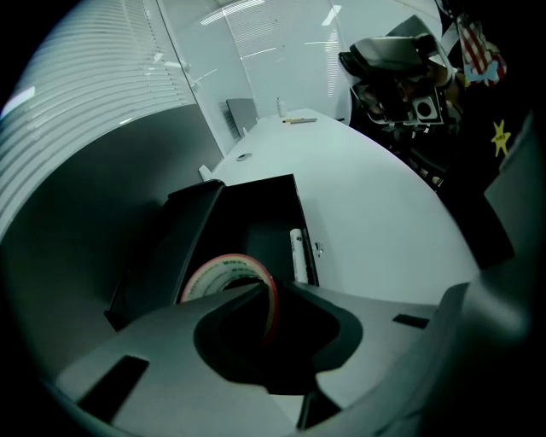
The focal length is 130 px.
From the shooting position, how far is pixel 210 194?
0.19 meters

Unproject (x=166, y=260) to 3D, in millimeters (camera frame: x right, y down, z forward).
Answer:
(-118, 51, 117)

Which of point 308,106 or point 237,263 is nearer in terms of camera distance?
point 237,263

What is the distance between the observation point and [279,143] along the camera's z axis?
483mm

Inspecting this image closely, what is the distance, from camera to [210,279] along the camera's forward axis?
0.400ft

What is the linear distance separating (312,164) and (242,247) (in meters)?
0.26

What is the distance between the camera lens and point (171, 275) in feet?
0.34

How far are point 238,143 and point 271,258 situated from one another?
0.69 metres

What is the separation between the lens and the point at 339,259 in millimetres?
144

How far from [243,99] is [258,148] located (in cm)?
66.7

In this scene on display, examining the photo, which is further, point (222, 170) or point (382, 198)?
point (222, 170)

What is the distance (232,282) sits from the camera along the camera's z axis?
128 mm

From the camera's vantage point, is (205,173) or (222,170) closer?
(205,173)

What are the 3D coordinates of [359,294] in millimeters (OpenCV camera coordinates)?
(96, 85, 111)

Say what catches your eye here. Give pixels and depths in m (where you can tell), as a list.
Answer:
- box [255,224]: 0.219 m
- tape roll [224,274]: 0.125 m
- white pen [296,253]

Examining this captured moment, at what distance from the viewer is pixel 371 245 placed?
0.14 meters

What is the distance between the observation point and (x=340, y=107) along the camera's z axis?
1183mm

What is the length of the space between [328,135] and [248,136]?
510mm
